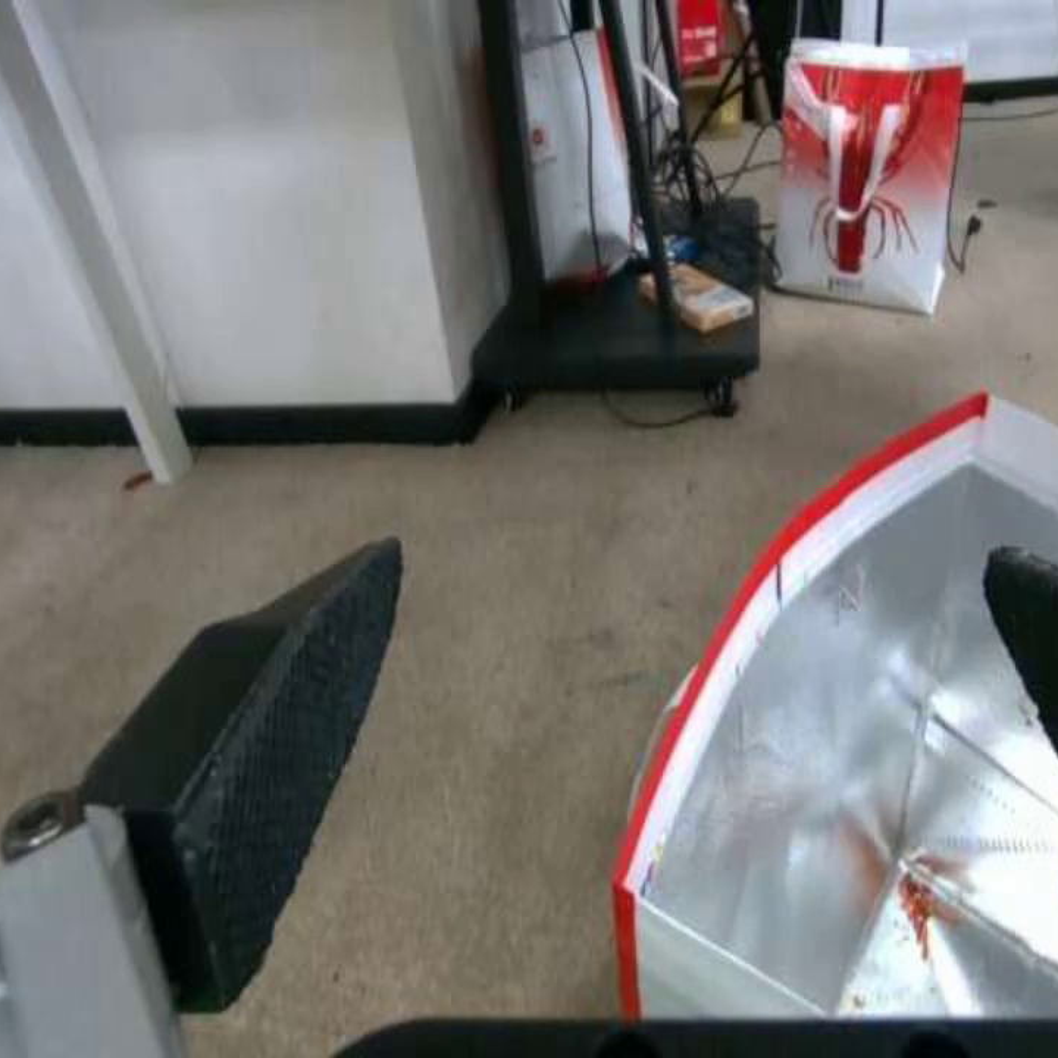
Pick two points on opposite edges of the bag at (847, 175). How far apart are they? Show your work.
True span ≈ 27.3 cm
Edge pixels: (783, 172), (951, 181)
Span in pixels = √((951 - 783)² + (181 - 172)²) = 168 px
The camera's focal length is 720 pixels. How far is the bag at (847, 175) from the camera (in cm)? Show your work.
Distance = focal length × true span / span in pixels = 720 × 27.3 / 168 = 117.0 cm
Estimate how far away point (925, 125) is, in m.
1.10
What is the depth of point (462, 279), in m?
1.00
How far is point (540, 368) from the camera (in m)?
1.01
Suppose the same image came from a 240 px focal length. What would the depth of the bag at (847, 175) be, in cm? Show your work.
Distance = focal length × true span / span in pixels = 240 × 27.3 / 168 = 39.0 cm
